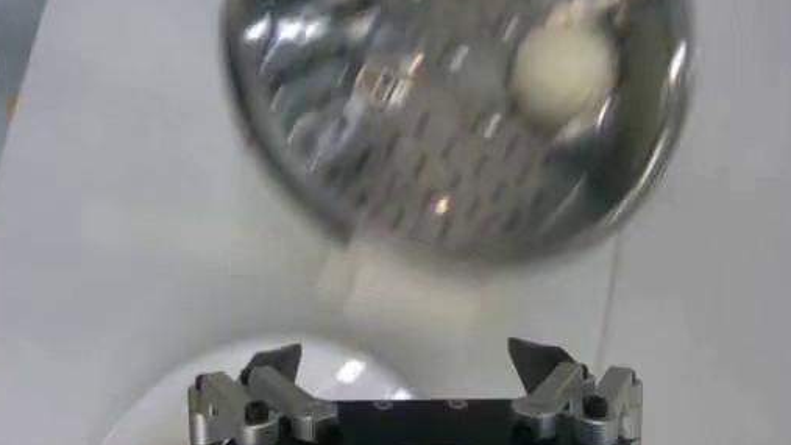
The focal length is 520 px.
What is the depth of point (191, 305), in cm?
43.7
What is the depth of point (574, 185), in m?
0.361
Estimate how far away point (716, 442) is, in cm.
58.1
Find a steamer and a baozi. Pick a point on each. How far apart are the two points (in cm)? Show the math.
Steamer: at (350, 156), depth ≈ 33.3 cm
Baozi: at (562, 72), depth ≈ 35.2 cm
Offset across the image ≈ 15.7 cm
Depth offset = 35.2 - 33.3 = 1.9 cm
Straight-line distance = √(offset across the image² + depth offset²) = √(15.7² + 1.9²) = 15.8 cm
